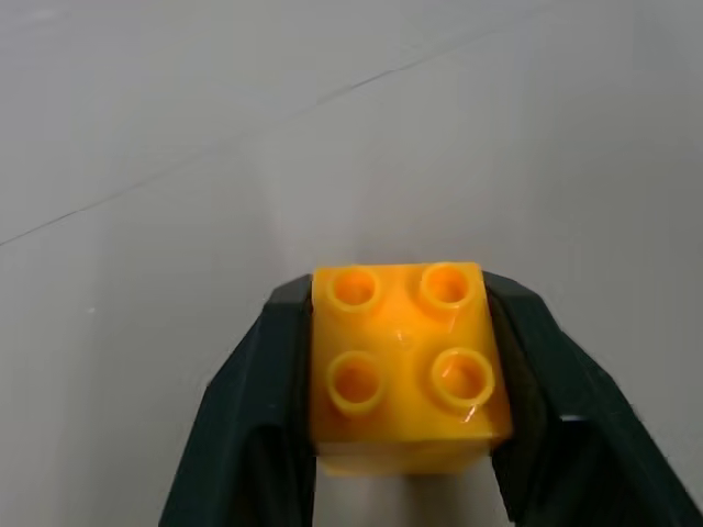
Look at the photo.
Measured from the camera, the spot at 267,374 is 6 cm away.
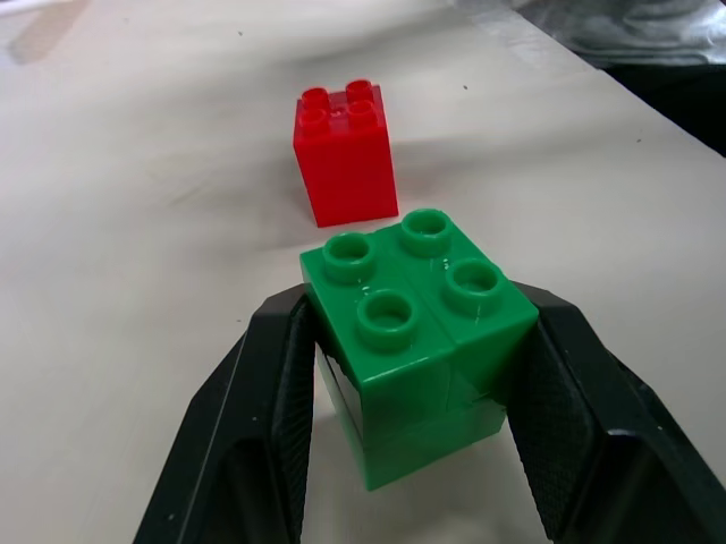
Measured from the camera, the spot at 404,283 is 8 cm away.
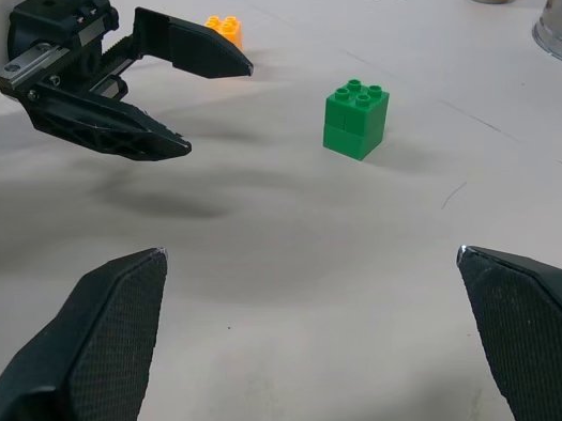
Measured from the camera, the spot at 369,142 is 29 cm away.
